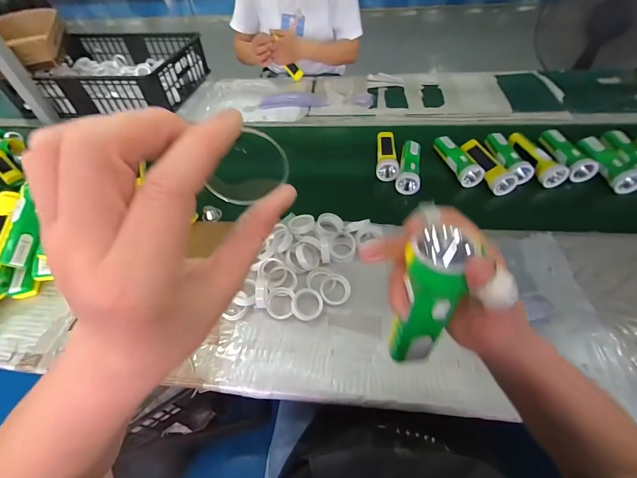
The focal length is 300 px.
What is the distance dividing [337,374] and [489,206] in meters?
0.552

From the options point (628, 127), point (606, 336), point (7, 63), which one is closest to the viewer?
point (606, 336)

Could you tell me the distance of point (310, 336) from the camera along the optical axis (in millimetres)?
500

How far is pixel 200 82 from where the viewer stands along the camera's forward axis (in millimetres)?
1150

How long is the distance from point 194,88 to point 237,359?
1.037m

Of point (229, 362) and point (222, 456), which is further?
point (222, 456)

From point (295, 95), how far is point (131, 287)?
1.046m

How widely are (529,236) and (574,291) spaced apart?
120 millimetres

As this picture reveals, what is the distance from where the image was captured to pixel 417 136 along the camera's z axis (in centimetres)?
83.2

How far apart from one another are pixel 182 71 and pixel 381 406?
3.839ft

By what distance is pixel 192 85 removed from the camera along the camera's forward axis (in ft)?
3.675

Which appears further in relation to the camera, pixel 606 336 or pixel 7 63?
pixel 7 63

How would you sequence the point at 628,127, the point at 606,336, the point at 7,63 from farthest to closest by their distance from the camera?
1. the point at 7,63
2. the point at 628,127
3. the point at 606,336

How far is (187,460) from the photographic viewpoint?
923 millimetres

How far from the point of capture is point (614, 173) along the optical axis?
66.0 cm

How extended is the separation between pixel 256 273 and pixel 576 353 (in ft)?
1.738

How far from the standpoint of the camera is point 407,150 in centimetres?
76.5

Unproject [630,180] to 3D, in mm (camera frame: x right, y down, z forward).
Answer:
(653, -123, 637)

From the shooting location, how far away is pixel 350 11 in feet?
3.421

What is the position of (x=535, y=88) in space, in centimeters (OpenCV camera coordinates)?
(70.1, -48.5, 98.0)

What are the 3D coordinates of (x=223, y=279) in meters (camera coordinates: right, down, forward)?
(-0.048, 0.020, 0.154)

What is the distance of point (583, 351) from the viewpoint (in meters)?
0.458

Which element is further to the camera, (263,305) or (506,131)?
(506,131)
